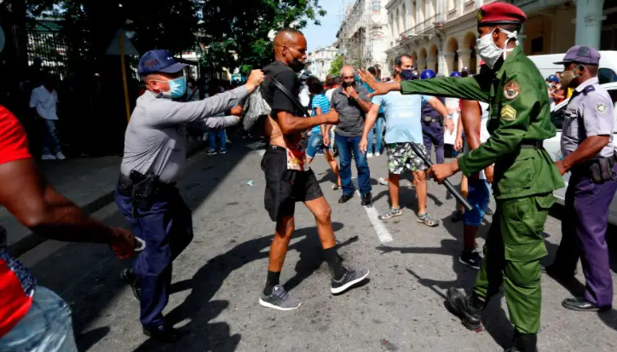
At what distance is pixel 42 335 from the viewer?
1507 mm

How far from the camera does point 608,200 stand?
3.52 metres

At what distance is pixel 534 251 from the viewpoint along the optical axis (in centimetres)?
269

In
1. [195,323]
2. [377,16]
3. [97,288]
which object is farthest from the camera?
[377,16]

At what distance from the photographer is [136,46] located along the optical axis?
14314 millimetres

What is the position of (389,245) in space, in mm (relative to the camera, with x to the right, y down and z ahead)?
(847, 736, 4920)

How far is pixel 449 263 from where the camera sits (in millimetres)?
4399

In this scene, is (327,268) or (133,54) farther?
(133,54)

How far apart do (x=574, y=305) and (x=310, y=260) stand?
2.26 m

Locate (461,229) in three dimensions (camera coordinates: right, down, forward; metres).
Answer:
(1.77, 0.62, 5.43)

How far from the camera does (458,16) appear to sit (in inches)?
1153

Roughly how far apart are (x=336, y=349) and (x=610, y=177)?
2386 millimetres

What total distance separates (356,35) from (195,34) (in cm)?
5162

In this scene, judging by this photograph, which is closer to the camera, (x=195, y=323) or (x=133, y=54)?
(x=195, y=323)

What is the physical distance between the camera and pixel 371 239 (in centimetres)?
513

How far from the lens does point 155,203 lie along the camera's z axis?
3.19 metres

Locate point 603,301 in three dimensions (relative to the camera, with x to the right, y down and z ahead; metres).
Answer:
(2.14, 0.91, 3.41)

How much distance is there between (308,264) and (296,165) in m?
1.38

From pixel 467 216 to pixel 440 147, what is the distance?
2.85m

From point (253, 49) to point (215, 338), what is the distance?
71.5 feet

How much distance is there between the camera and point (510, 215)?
8.96 ft

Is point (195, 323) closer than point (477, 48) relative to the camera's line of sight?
No

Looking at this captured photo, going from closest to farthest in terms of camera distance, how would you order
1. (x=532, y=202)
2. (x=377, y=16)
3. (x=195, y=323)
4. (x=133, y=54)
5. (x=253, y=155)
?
(x=532, y=202)
(x=195, y=323)
(x=133, y=54)
(x=253, y=155)
(x=377, y=16)
